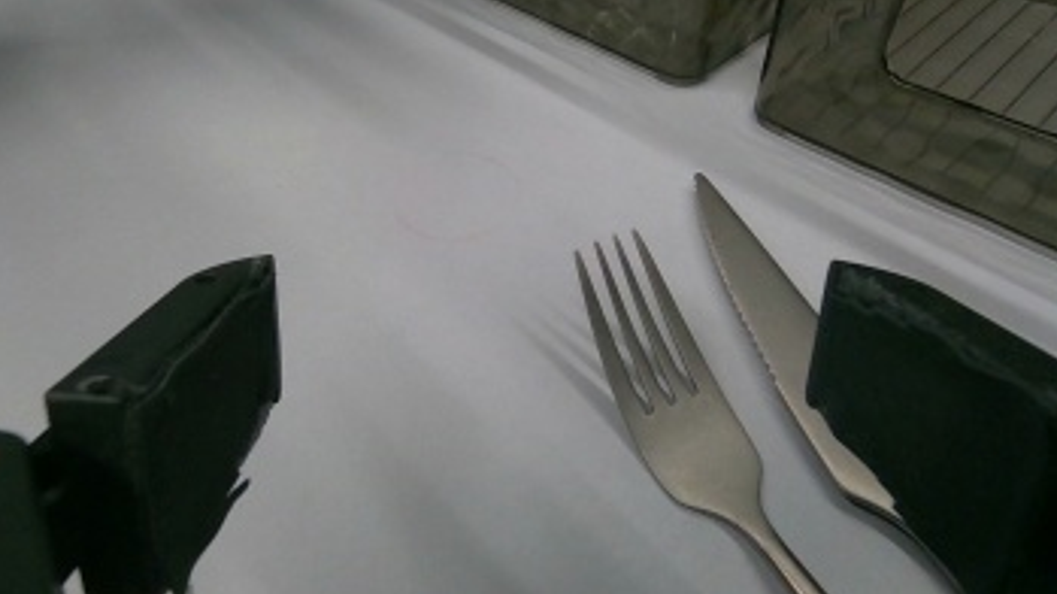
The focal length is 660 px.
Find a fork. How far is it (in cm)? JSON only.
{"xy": [695, 443], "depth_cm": 13.9}
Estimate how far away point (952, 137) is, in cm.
17.3
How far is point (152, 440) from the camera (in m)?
0.061
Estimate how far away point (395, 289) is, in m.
0.180
